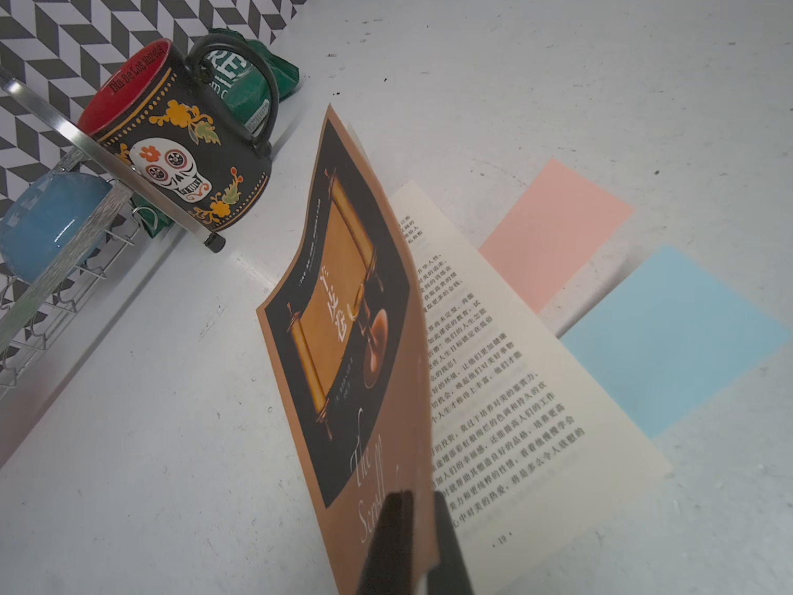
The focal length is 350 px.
| the blue sticky note at (673,337) real width | 3 inches |
| lens-to-blue sticky note at (673,337) distance | 6 inches |
| the pink sticky note at (554,228) camera distance | 8 inches |
